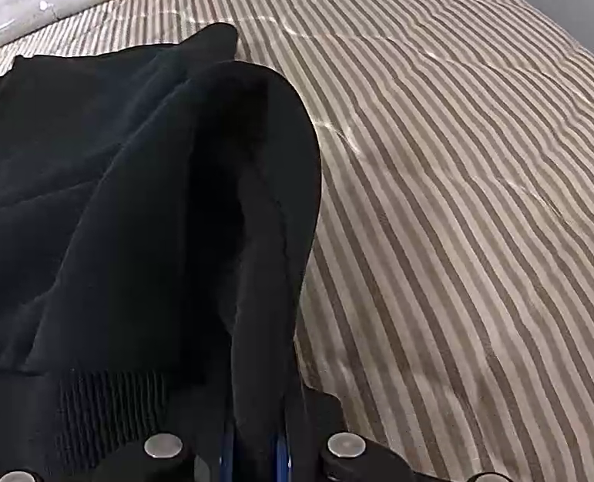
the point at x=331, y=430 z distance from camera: 8.6 centimetres
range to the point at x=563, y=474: 13.4 centimetres
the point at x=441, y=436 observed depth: 15.2 centimetres
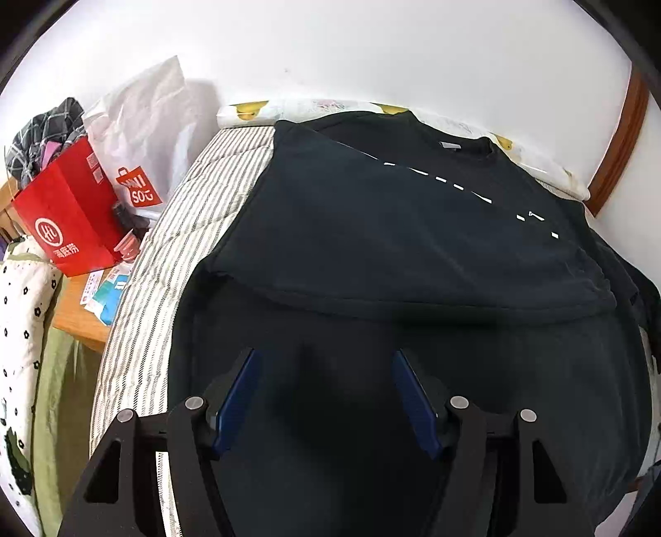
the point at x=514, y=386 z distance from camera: 14.0 centimetres
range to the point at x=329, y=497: 10.6 centimetres
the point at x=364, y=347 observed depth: 16.2 centimetres
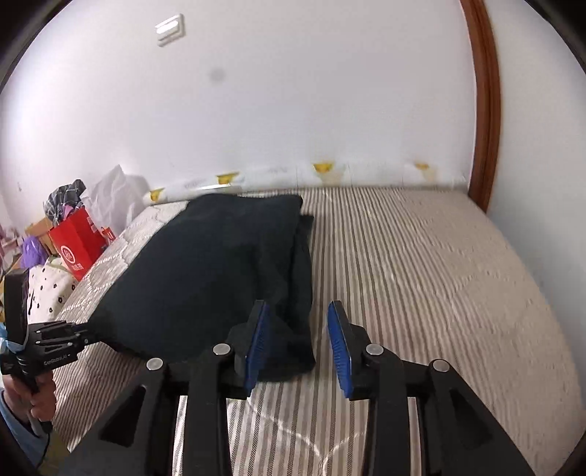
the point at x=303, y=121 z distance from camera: 47.6 centimetres
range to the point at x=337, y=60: 37.3 centimetres
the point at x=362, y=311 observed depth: 23.9 centimetres
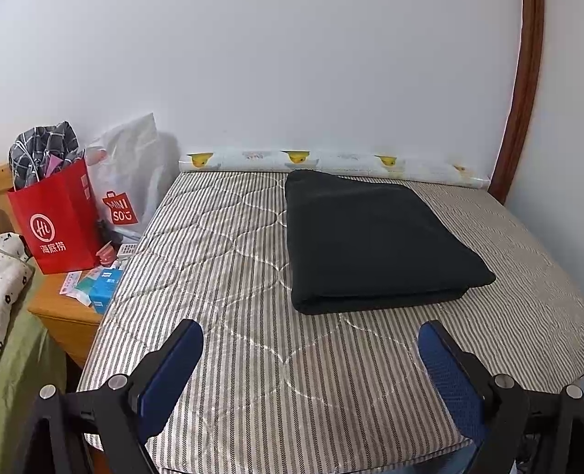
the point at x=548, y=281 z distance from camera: 40.3 centimetres
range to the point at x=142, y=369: 7.6 centimetres
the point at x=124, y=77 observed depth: 56.7 centimetres
